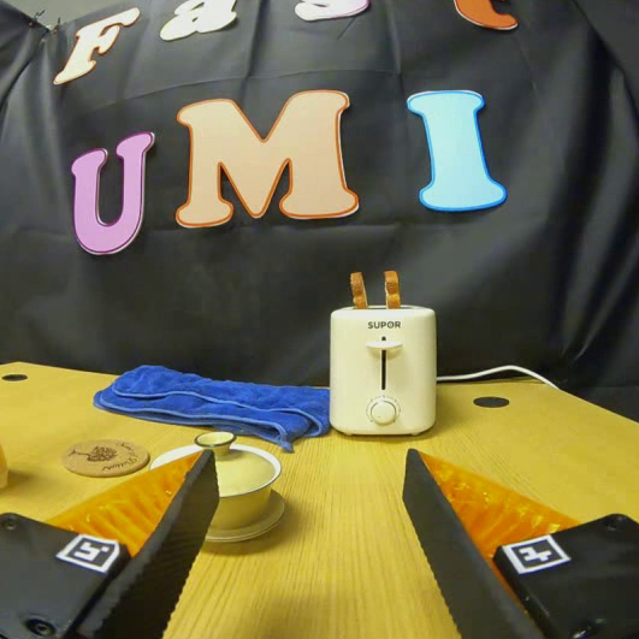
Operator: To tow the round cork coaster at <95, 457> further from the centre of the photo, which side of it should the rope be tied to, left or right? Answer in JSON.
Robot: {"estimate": "left"}
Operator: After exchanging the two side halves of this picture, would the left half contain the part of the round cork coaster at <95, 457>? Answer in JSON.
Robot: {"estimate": "no"}
